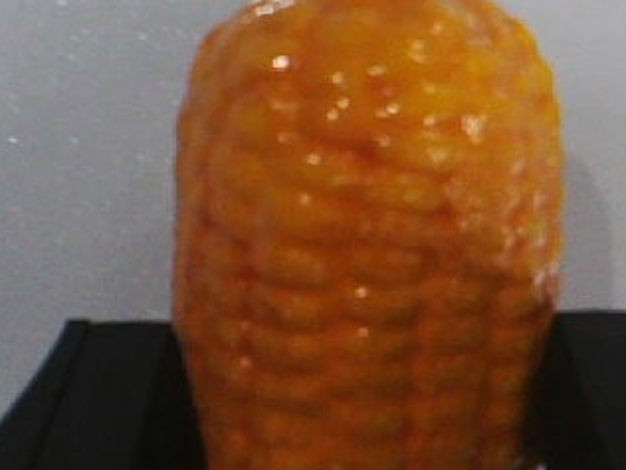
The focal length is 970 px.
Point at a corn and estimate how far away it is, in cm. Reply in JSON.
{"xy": [369, 238], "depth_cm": 9.8}
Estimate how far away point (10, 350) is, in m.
0.155
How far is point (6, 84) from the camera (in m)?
0.155
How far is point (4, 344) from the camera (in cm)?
15.5
